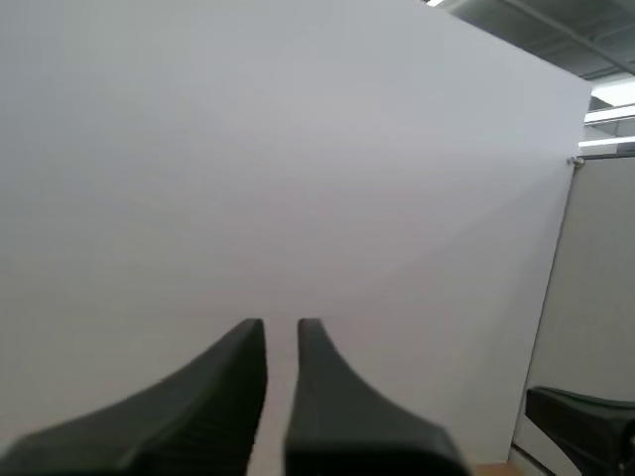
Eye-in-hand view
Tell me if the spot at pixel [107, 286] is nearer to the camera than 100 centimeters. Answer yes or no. Yes
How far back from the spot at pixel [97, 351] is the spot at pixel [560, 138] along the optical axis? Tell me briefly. 22.8 centimeters, approximately.
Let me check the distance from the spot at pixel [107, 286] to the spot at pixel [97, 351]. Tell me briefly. About 8.8 centimeters.
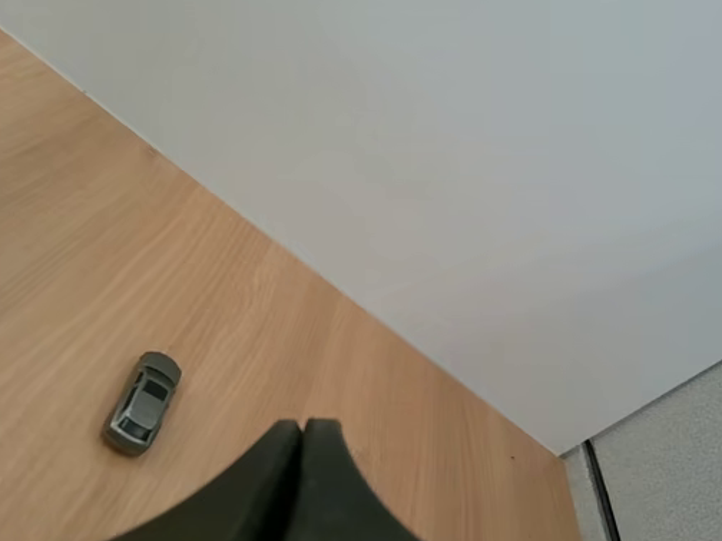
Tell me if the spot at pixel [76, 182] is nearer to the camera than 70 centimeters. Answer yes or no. Yes
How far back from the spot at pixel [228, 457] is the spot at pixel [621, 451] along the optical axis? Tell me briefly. 22.3 centimeters, approximately.
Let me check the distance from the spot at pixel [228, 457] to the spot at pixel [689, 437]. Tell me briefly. About 42.7 centimeters.
